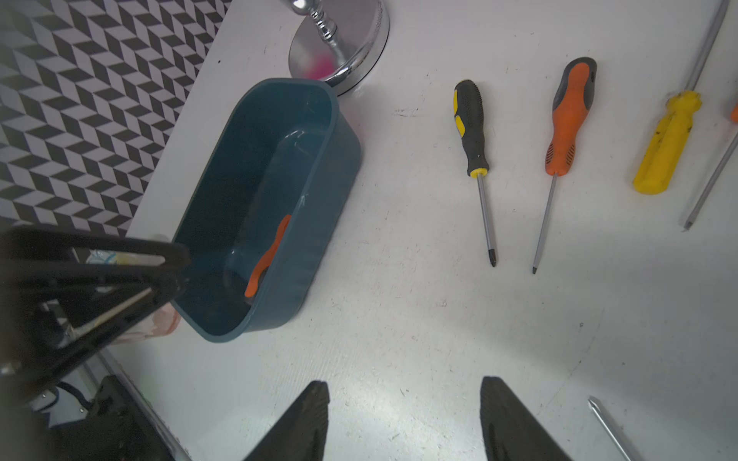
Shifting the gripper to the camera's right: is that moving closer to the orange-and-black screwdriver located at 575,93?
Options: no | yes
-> yes
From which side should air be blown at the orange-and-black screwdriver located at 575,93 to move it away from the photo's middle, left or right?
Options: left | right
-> left
